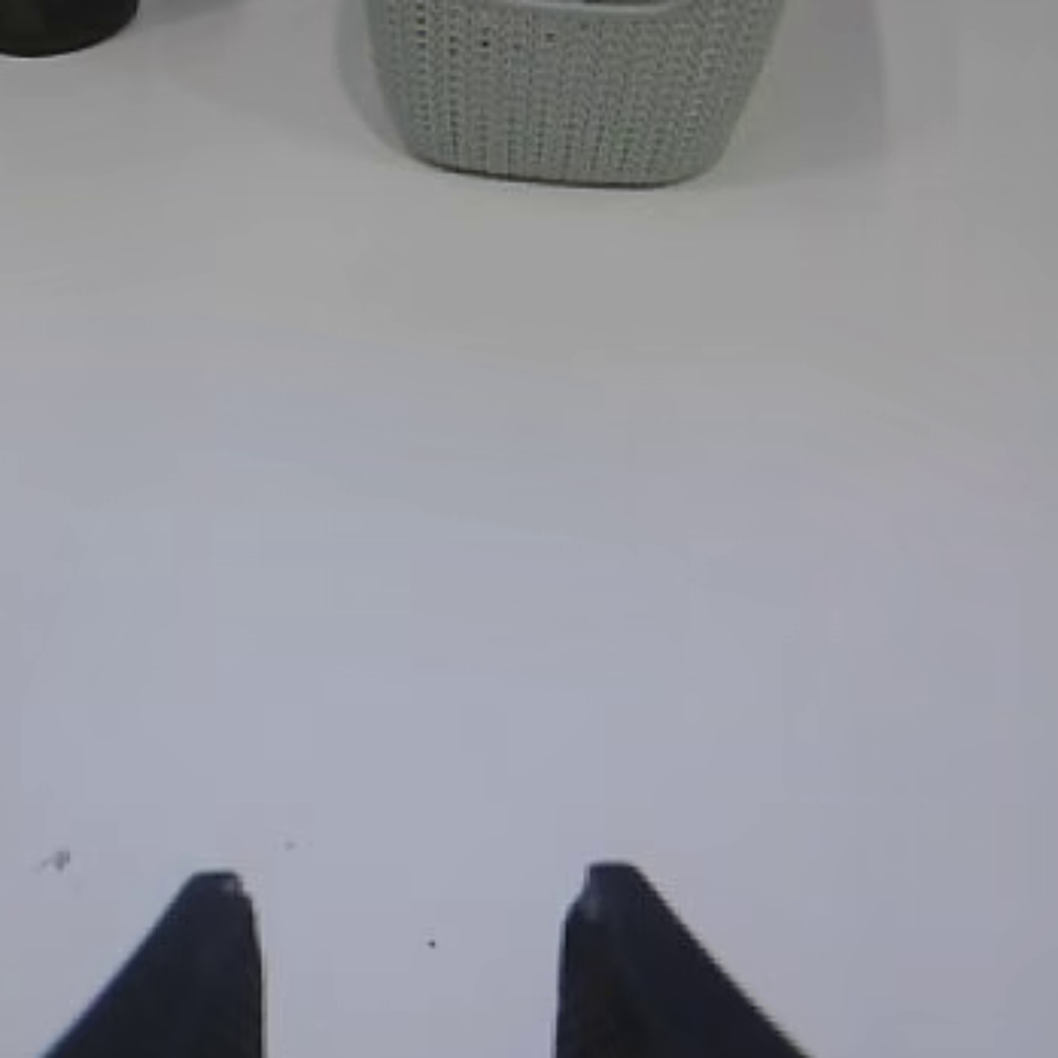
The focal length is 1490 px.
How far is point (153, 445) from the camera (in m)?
0.459
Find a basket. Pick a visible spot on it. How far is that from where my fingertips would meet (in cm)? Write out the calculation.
Where the fingertips would meet: at (400, 910), depth ≈ 12.1 cm
Basket: at (624, 86), depth ≈ 50.3 cm
Ahead = object depth − fingertip depth = 50.3 − 12.1 = 38.2 cm
Right of the fingertips ≈ 7.1 cm
Down from the fingertips ≈ -19.7 cm
Distance = √(ahead² + right² + down²) = √(38.2² + 7.1² + (-19.7)²) = 43.6 cm
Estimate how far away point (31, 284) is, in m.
0.507
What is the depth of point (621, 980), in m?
0.096
